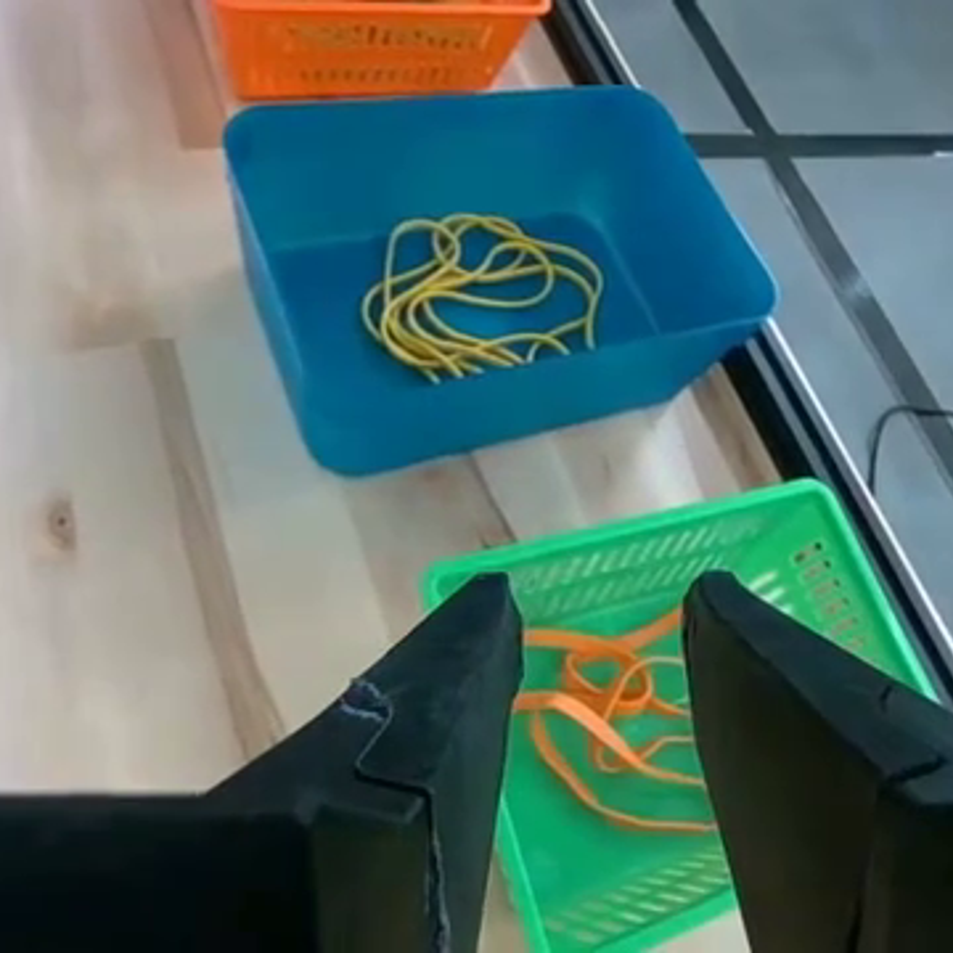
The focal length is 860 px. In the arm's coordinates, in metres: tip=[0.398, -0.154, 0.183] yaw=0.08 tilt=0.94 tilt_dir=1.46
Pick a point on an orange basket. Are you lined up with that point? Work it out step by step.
Orange basket: at (308, 48)
Spot straight below the gripper: (404, 840)
Error right in the picture: about -0.073 m
Error up in the picture: about 0.307 m
Picture right, in the arm's axes = (cos(yaw), sin(yaw)) = (cos(0.08), sin(0.08)) = (0.997, 0.080)
Picture up, in the arm's axes = (-sin(yaw), cos(yaw)) = (-0.080, 0.997)
Move = error right * picture right + error up * picture up = -0.073 * (0.997, 0.080) + 0.307 * (-0.080, 0.997) = (-0.097, 0.300) m
Goal = tip + move = (0.398, -0.154) + (-0.097, 0.300) = (0.301, 0.146) m
Length of the move = sqrt((-0.097)^2 + 0.300^2) = 0.315 m
Lined up (within 0.02 m)? 0.315 >= 0.02, so no
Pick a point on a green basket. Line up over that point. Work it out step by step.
Green basket: at (620, 888)
Spot straight below the gripper: (404, 840)
Error right in the picture: about 0.068 m
Error up in the picture: about -0.011 m
Picture right, in the arm's axes = (cos(yaw), sin(yaw)) = (cos(0.08), sin(0.08)) = (0.997, 0.080)
Picture up, in the arm's axes = (-sin(yaw), cos(yaw)) = (-0.080, 0.997)
Move = error right * picture right + error up * picture up = 0.068 * (0.997, 0.080) + (-0.011) * (-0.080, 0.997) = (0.069, -0.006) m
Goal = tip + move = (0.398, -0.154) + (0.069, -0.006) = (0.467, -0.160) m
Length of the move = sqrt(0.069^2 + (-0.006)^2) = 0.069 m
Lined up already (within 0.02 m)? 0.069 >= 0.02, so no
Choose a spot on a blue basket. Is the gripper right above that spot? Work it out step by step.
Blue basket: at (567, 160)
Spot straight below the gripper: (404, 840)
Error right in the picture: about 0.045 m
Error up in the picture: about 0.278 m
Picture right, in the arm's axes = (cos(yaw), sin(yaw)) = (cos(0.08), sin(0.08)) = (0.997, 0.080)
Picture up, in the arm's axes = (-sin(yaw), cos(yaw)) = (-0.080, 0.997)
Move = error right * picture right + error up * picture up = 0.045 * (0.997, 0.080) + 0.278 * (-0.080, 0.997) = (0.023, 0.281) m
Goal = tip + move = (0.398, -0.154) + (0.023, 0.281) = (0.421, 0.127) m
Length of the move = sqrt(0.023^2 + 0.281^2) = 0.282 m
Lined up (within 0.02 m)? 0.282 >= 0.02, so no
